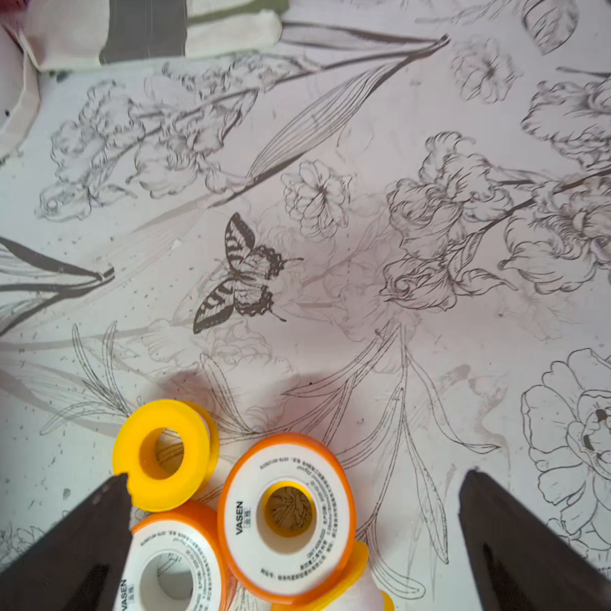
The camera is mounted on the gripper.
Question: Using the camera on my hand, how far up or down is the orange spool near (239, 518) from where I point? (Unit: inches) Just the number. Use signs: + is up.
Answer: -3.3

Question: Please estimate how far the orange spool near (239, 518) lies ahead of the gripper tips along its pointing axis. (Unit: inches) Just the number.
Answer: 1.8

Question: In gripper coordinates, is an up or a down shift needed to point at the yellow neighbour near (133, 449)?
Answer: down

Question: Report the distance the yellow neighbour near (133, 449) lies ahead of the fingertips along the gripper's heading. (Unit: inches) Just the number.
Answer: 3.3

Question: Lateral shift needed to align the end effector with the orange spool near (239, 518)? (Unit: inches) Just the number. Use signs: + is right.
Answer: -1.2

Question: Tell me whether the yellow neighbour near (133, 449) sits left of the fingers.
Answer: yes

